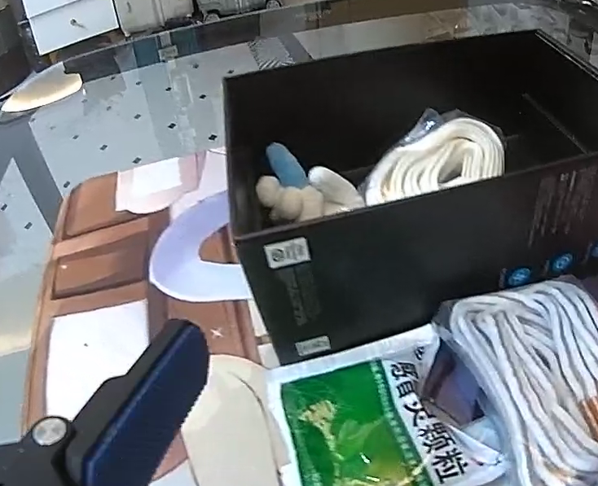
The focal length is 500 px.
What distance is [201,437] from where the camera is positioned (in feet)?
0.602

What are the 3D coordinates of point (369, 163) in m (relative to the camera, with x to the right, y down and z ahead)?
(0.038, -0.043, 0.268)

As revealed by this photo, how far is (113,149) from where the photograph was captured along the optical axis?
0.353 meters

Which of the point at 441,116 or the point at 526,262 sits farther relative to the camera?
the point at 441,116

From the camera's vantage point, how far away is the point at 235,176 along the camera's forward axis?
179 mm

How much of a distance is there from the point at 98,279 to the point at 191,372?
170 millimetres

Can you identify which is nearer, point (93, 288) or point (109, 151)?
point (93, 288)

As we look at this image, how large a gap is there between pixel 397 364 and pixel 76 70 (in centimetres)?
48.7

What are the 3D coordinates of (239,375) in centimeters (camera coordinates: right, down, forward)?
(-2.6, 5.4, 20.1)

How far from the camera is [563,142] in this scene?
0.765 ft

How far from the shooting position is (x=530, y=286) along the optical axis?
0.176 meters

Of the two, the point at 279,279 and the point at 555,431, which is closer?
the point at 555,431

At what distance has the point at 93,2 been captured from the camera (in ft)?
5.210

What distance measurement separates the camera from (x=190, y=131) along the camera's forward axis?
35.5cm

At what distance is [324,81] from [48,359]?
0.195 m

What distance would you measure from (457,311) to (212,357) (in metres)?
0.104

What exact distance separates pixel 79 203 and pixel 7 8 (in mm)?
1865

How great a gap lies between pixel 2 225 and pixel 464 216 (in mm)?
306

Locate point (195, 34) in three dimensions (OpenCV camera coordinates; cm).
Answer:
(-12.3, -22.2, 51.3)

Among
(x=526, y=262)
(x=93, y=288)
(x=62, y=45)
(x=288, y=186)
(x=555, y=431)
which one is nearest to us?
(x=555, y=431)

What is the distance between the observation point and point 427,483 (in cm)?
13.8

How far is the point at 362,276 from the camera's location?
169mm

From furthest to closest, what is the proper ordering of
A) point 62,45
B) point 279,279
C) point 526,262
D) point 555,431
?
point 62,45 > point 526,262 > point 279,279 > point 555,431
